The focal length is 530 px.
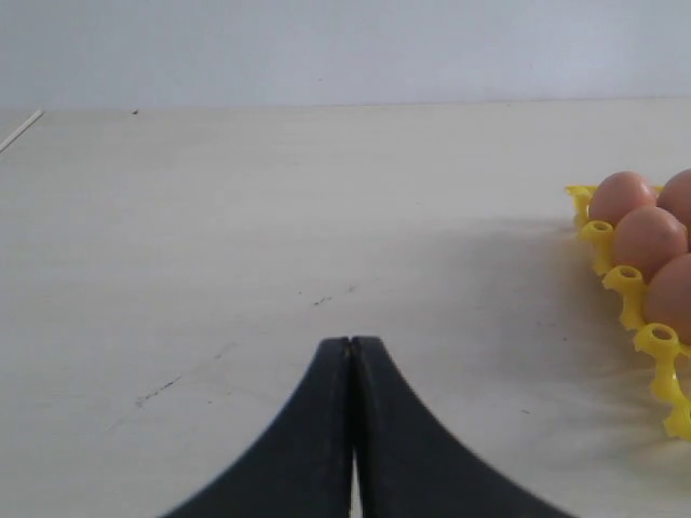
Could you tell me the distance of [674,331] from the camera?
11.30 inches

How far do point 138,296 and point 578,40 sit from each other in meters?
0.559

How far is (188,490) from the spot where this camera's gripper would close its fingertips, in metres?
0.183

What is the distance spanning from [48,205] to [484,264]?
38.3cm

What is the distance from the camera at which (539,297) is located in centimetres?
37.3

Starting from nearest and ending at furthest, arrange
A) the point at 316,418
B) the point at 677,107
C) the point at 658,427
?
1. the point at 316,418
2. the point at 658,427
3. the point at 677,107

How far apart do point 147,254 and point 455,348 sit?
248 millimetres

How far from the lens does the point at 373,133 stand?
0.599m

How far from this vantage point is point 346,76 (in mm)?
640

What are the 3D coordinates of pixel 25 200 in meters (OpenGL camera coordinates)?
(-0.290, 0.032, -0.490)

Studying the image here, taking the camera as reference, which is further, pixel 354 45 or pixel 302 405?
pixel 354 45

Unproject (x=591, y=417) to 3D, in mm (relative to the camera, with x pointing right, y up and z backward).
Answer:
(136, -100, -295)

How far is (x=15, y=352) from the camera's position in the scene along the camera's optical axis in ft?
1.114

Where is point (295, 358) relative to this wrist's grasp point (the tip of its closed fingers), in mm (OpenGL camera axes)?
(-32, -45, -212)

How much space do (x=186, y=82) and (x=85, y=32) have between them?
11.7 cm

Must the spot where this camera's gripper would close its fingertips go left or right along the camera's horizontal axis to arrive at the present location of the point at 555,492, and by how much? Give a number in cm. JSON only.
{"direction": "right", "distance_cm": 10.1}

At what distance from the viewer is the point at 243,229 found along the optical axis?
1.471 feet

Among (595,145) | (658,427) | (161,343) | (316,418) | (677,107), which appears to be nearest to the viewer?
(316,418)

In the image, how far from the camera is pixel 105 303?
14.83 inches

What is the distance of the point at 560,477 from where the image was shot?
0.268 meters

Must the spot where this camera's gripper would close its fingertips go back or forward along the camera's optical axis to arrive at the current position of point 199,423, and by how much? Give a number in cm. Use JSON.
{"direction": "forward", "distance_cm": 17.6}

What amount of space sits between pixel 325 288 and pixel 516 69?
413 mm

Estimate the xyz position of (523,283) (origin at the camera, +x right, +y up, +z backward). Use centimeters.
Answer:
(13.0, -3.5, -38.6)

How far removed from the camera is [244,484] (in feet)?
0.214

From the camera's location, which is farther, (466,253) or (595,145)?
(595,145)

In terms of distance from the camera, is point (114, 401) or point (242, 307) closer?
point (114, 401)
